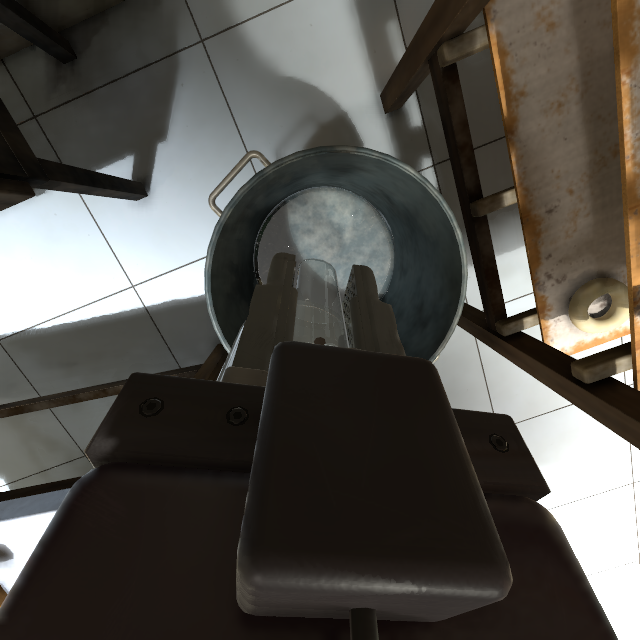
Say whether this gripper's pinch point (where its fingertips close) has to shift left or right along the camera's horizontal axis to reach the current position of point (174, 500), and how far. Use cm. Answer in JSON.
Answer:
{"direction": "left", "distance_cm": 2.4}

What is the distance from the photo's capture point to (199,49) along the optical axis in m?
0.652

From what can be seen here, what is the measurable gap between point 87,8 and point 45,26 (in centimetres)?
9.0

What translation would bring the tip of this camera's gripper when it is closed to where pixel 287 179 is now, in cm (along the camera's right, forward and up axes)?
(-5.3, 35.0, 21.0)

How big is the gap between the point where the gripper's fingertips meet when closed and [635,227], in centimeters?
37.8

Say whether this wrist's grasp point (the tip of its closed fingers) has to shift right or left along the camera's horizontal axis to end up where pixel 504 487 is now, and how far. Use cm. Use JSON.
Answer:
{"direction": "right", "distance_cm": 3.9}

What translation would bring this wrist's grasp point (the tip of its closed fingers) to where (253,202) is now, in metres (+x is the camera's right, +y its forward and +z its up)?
(-0.105, 0.336, 0.167)

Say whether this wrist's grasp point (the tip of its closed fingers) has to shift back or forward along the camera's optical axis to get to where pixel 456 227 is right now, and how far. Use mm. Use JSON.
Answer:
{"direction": "forward", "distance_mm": 274}

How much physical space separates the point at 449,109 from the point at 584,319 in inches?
15.77

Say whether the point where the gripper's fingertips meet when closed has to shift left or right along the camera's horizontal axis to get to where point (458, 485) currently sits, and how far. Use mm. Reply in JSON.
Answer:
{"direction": "right", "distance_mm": 19}

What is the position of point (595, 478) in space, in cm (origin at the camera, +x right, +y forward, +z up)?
(92.9, 105.0, -53.4)

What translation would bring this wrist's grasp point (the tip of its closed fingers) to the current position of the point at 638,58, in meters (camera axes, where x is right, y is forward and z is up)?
(0.286, 0.123, 0.216)

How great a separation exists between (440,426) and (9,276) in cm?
107.9

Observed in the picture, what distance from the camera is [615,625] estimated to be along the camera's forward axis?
4.246 feet

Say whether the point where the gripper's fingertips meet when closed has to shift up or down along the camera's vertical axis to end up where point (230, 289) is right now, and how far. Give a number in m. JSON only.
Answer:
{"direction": "up", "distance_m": 0.035}

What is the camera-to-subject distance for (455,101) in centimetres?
46.1

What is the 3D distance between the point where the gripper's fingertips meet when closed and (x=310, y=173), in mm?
434

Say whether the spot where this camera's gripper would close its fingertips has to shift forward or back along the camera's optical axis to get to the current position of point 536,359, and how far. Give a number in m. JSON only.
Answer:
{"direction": "forward", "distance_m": 0.314}

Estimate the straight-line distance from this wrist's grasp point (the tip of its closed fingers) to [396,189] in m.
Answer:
0.418

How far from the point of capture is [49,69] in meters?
0.651
